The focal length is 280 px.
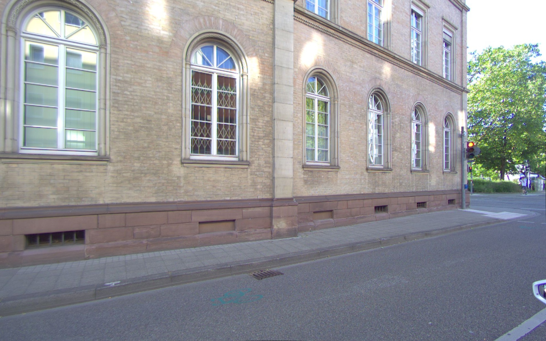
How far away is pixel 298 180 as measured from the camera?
778 centimetres

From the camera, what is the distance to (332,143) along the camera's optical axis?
346 inches

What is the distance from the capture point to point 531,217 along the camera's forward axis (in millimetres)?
11078

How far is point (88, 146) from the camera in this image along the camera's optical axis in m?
5.77

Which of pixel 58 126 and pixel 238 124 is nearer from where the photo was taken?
pixel 58 126

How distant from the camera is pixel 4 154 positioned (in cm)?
456

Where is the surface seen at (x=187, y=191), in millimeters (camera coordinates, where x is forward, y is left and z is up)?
(5962, 1861, -398)

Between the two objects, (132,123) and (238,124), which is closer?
(132,123)

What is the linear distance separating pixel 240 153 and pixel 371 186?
5.46 m

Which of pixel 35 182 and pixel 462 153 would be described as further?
pixel 462 153

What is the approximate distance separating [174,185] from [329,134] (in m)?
4.99

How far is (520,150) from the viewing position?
37043 mm

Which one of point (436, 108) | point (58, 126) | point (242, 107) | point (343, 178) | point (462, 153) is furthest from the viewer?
point (462, 153)

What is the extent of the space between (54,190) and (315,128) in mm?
6629

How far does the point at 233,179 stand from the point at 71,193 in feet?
10.1

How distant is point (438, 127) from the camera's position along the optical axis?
13.2 meters

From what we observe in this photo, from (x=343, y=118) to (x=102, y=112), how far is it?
6640 mm

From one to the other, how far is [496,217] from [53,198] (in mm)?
13864

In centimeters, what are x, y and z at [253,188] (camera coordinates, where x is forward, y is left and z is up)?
(671, 51, -37)

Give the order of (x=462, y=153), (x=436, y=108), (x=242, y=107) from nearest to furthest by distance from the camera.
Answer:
(x=242, y=107)
(x=436, y=108)
(x=462, y=153)

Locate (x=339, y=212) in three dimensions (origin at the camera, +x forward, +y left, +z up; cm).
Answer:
(873, -201, -120)

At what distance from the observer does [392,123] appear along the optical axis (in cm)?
1078

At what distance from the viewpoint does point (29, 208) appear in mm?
4733
